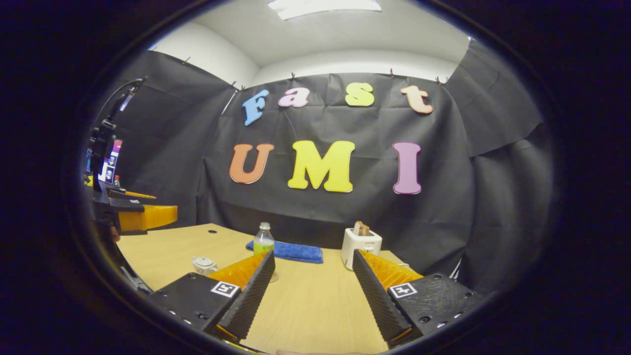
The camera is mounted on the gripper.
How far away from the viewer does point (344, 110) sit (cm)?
About 92.1 centimeters.
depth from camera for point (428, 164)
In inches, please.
About 27.1 inches.
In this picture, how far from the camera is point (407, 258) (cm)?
About 64.3 centimeters.
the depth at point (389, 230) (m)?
About 0.714 meters.
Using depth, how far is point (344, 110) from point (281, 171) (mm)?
About 591 millimeters.
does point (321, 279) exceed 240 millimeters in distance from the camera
Yes.
